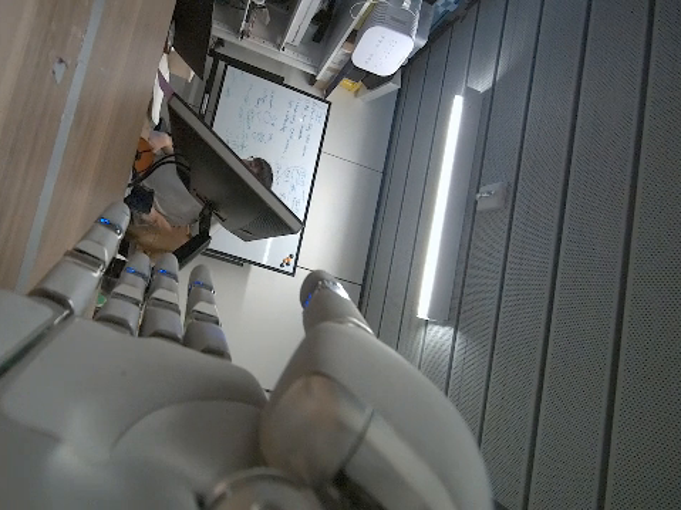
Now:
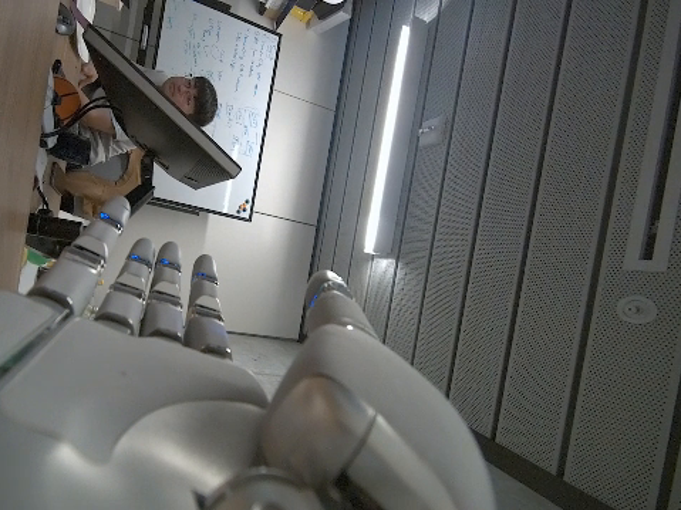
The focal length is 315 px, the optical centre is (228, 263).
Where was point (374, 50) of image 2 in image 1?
[424, 117]
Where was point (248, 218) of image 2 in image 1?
[291, 272]
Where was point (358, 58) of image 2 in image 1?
[407, 125]
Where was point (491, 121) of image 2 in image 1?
[561, 188]
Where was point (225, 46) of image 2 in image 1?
[277, 112]
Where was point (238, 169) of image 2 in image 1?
[300, 225]
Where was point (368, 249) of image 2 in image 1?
[422, 314]
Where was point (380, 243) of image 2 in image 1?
[435, 308]
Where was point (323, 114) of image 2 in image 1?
[370, 175]
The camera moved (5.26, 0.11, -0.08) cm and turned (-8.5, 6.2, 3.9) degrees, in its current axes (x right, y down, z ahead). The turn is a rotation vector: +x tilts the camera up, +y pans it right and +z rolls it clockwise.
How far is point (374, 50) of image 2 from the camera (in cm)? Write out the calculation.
Same point in image 1: (424, 117)
Lens distortion: small, but non-square pixels can throw off triangulation
Depth ≈ 216.5 cm
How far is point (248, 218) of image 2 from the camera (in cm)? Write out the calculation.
Same point in image 1: (291, 272)
Lens distortion: small
Corrected for the turn = (291, 272) rotated by (8.5, -6.2, -3.9) degrees = (255, 222)
Disparity in x = 255 - 248 = 7 px, too small to triangulate
Depth ≈ 213.9 cm
